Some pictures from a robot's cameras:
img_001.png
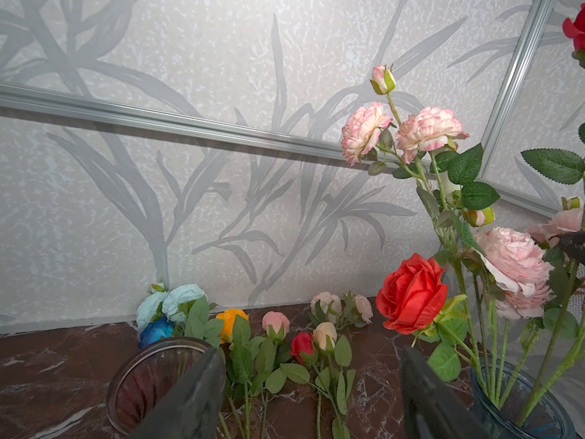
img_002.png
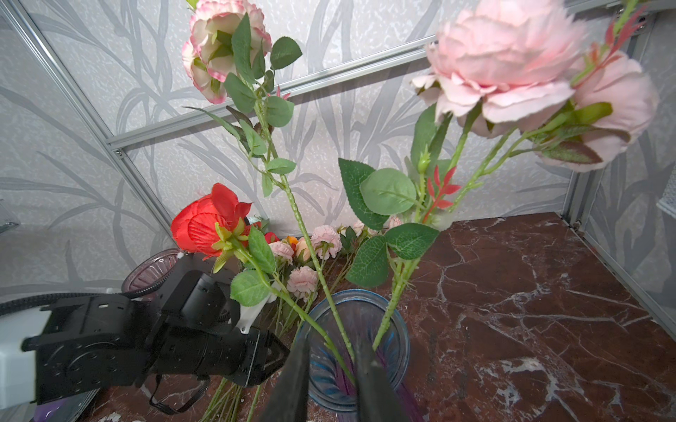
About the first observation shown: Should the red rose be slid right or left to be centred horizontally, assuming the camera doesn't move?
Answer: left
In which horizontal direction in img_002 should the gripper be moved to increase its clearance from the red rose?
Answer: right
